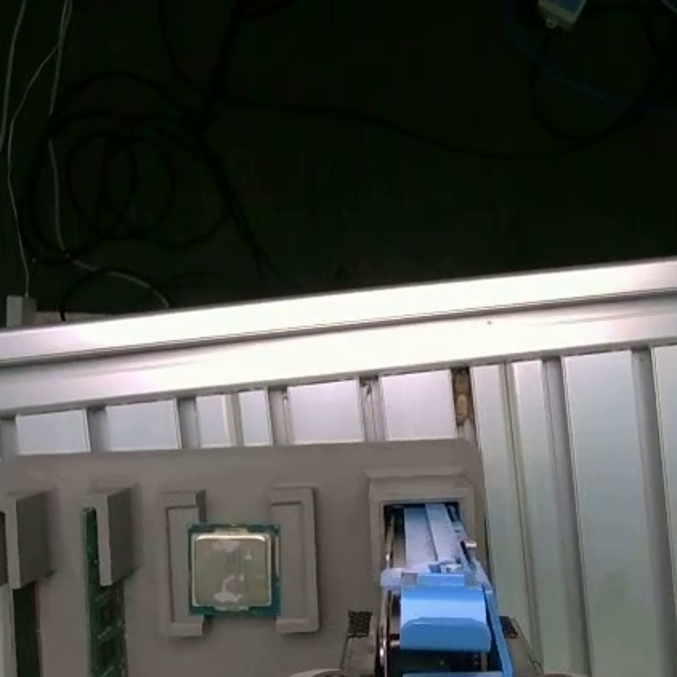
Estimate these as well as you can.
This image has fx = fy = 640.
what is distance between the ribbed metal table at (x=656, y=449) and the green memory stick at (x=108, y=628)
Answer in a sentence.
The straight-line distance between the ribbed metal table at (x=656, y=449) and the green memory stick at (x=108, y=628) is 24.5 centimetres.
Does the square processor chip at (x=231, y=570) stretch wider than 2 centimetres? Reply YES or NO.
YES
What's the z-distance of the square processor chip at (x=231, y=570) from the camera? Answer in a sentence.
From where the picture was taken, the square processor chip at (x=231, y=570) is about 25.8 centimetres away.
